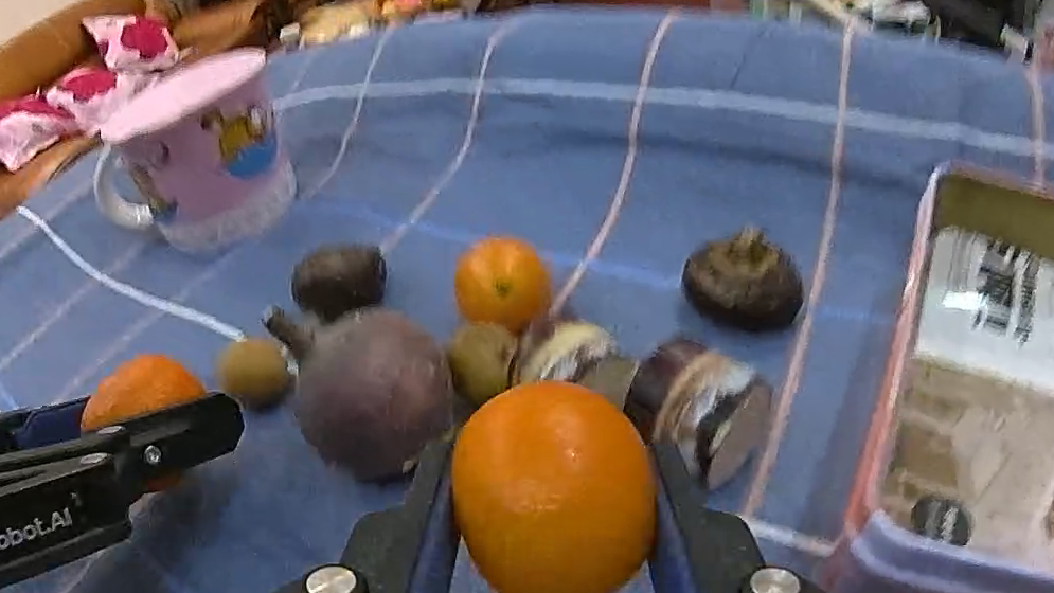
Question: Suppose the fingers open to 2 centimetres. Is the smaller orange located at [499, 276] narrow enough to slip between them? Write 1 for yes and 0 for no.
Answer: 0

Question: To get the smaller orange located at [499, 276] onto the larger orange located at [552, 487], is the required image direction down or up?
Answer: Down

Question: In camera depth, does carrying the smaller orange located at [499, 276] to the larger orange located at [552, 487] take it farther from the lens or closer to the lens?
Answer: Closer

